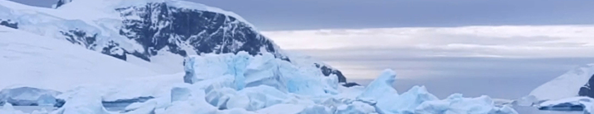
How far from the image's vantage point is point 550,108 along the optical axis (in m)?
76.9

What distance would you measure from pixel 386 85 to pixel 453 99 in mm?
3363

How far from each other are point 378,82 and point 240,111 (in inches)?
924

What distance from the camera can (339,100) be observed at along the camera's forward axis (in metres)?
41.6

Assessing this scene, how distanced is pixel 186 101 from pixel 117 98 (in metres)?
32.7

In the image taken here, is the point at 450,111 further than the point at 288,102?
Yes

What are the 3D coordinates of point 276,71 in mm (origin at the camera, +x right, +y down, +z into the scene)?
(-866, 591, 43321)

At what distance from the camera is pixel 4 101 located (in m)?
71.1

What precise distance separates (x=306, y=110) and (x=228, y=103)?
5.67m

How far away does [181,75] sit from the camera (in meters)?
73.3

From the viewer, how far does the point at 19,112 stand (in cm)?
3214

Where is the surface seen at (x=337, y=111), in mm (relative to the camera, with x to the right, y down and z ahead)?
(1556, 2082, 40071)

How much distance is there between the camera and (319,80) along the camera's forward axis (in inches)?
1897

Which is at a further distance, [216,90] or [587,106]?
[587,106]

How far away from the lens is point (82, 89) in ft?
158

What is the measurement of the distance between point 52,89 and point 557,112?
35.7 meters

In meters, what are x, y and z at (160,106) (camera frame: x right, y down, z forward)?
(-5.15, 1.88, 39.35)

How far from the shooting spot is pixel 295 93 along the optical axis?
46652 mm

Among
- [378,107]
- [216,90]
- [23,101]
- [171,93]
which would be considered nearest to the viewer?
[216,90]

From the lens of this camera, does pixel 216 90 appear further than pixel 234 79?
No

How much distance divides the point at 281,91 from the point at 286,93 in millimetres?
480

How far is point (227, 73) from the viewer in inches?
1754

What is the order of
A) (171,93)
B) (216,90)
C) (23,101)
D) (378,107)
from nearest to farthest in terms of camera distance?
(216,90) → (171,93) → (378,107) → (23,101)
